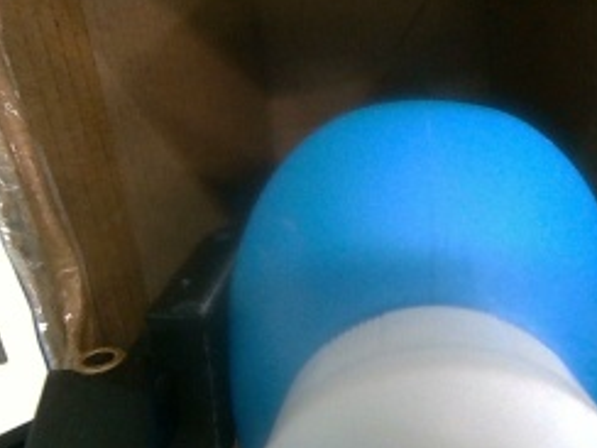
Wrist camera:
The point at x=96, y=72 is at a depth of 3.6 inches.
Of the pair the point at x=79, y=1 and the blue bulb at x=426, y=253, the one farther out is the point at x=79, y=1.
The distance from the blue bulb at x=426, y=253 to the point at x=174, y=368 is 1.5 inches.
The range from the camera to the point at x=8, y=11 is 2.8 inches.
The point at x=358, y=248 lies at roughly 2.7 inches from the camera.
The range from the camera to the point at x=62, y=365 is 2.7 inches.
